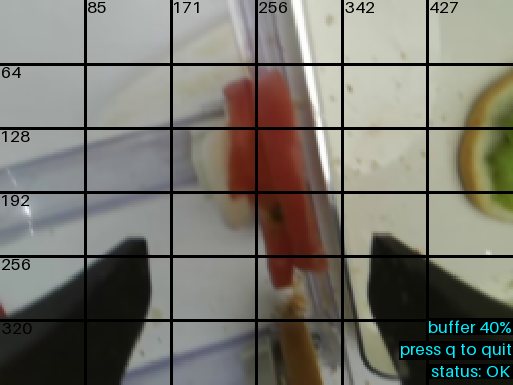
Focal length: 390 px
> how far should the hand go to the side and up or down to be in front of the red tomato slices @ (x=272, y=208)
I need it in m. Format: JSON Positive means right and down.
{"right_m": 0.005, "down_m": -0.003}
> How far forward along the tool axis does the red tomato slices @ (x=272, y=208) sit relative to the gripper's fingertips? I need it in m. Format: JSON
{"estimate_m": 0.032}
